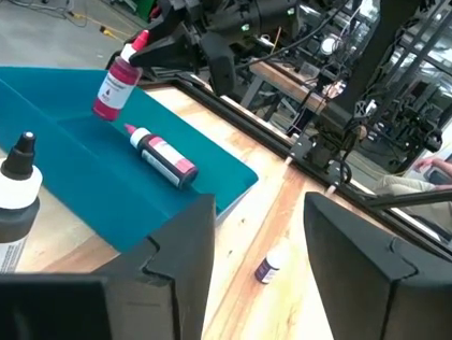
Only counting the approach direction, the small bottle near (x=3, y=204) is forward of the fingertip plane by 6 cm.
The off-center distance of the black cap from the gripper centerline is 12 cm left.
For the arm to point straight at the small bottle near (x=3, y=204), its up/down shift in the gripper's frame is 3 cm down.
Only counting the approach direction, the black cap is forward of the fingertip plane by 7 cm.
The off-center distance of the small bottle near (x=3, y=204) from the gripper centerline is 13 cm left.
